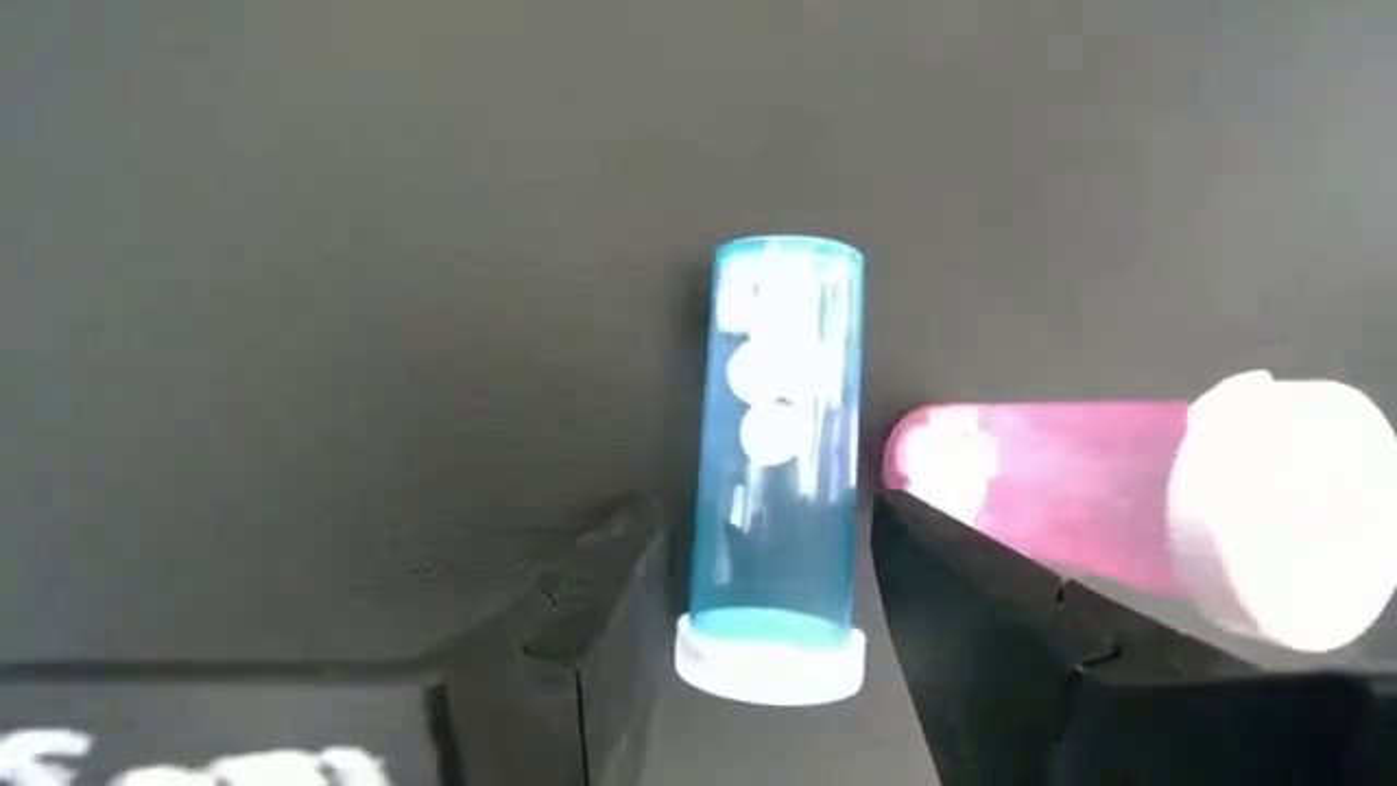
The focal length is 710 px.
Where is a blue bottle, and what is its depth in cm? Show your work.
Pixel: (769, 647)
Edges: (769, 236), (769, 704)
Size in the image = 704 - 236 = 468 px
Real size: about 6.1 cm
Distance = focal length * real size / size in the image = 710 * 6.1 / 468 = 9.3 cm
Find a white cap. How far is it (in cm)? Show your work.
Pixel: (1282, 481)
Edges: (1282, 380), (1282, 645)
Size in the image = 645 - 380 = 265 px
Real size: about 2.7 cm
Distance = focal length * real size / size in the image = 710 * 2.7 / 265 = 7.2 cm
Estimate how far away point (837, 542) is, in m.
0.093
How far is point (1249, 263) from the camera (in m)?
0.159
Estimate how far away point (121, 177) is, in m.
0.091
